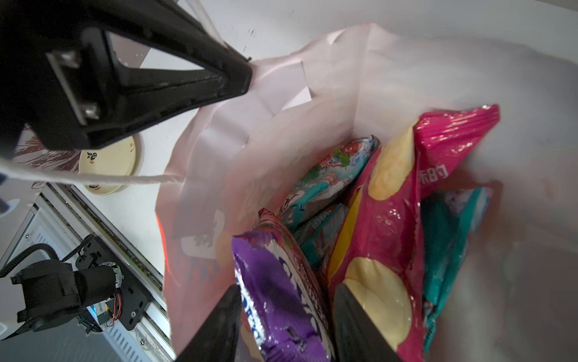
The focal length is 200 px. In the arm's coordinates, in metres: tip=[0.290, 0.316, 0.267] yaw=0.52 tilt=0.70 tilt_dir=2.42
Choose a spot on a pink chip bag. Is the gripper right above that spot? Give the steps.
Pink chip bag: pixel (406, 194)
Spot straight below the gripper: (291, 286)
Gap right in the image ≈ 0.064 m
Gap up in the image ≈ 0.046 m
Image right, in the arm's axes = (cos(yaw), sin(yaw)) = (cos(0.52), sin(0.52)) = (0.868, 0.497)
Image up, in the arm's axes = (-sin(yaw), cos(yaw)) = (-0.497, 0.868)
Move = gap right * image right + gap up * image up = 0.064 * (0.868, 0.497) + 0.046 * (-0.497, 0.868) = (0.033, 0.072) m
New position = tip + move = (0.290, 0.316) + (0.033, 0.072) = (0.323, 0.388) m
Length of the move = sqrt(0.033^2 + 0.072^2) = 0.079 m
Lined up (within 0.02 m)? 0.079 >= 0.02, so no
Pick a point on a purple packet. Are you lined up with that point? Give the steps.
Purple packet: pixel (271, 316)
Spot straight below the gripper: (291, 286)
Gap right in the image ≈ -0.006 m
Gap up in the image ≈ -0.008 m
Image right, in the arm's axes = (cos(yaw), sin(yaw)) = (cos(0.52), sin(0.52)) = (0.868, 0.497)
Image up, in the arm's axes = (-sin(yaw), cos(yaw)) = (-0.497, 0.868)
Move = gap right * image right + gap up * image up = -0.006 * (0.868, 0.497) + (-0.008) * (-0.497, 0.868) = (-0.001, -0.010) m
New position = tip + move = (0.290, 0.316) + (-0.001, -0.010) = (0.289, 0.306) m
Length of the move = sqrt((-0.001)^2 + (-0.010)^2) = 0.010 m
Lined up (within 0.02 m)? 0.010 < 0.02, so yes
